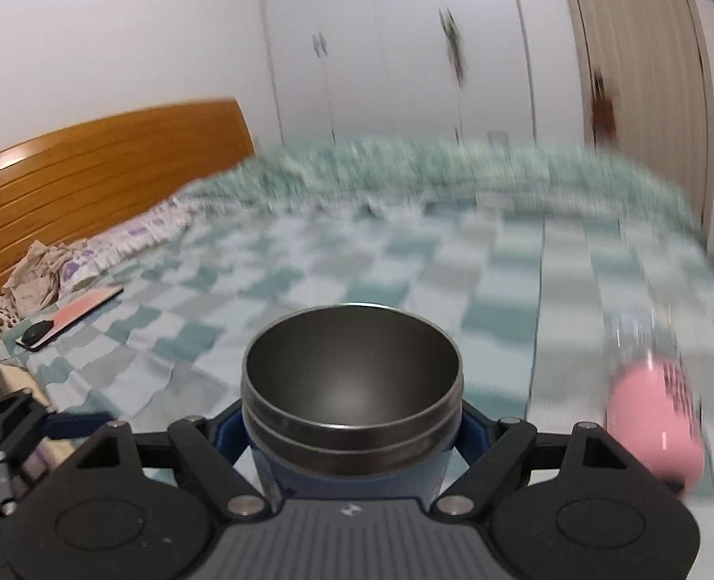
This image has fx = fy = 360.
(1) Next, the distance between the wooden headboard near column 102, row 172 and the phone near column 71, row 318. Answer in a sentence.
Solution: The straight-line distance between the wooden headboard near column 102, row 172 and the phone near column 71, row 318 is 94.0 cm.
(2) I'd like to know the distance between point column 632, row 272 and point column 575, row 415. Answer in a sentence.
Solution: From point column 632, row 272 to point column 575, row 415 it is 38.4 cm.
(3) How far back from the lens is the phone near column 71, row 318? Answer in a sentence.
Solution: The scene depth at the phone near column 71, row 318 is 61.7 cm.
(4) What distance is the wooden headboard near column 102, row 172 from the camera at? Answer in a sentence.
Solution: Judging by eye, the wooden headboard near column 102, row 172 is 119.8 cm from the camera.
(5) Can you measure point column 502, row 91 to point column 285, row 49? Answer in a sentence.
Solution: The vector from point column 502, row 91 to point column 285, row 49 has a length of 146.4 cm.
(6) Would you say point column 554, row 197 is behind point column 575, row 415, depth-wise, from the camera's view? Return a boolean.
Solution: true
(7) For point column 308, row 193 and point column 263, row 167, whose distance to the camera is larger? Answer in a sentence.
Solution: Of point column 308, row 193 and point column 263, row 167, the camera is farther from point column 263, row 167.
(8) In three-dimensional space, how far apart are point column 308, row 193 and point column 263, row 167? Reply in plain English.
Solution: Straight-line distance, point column 308, row 193 to point column 263, row 167: 32.4 cm.
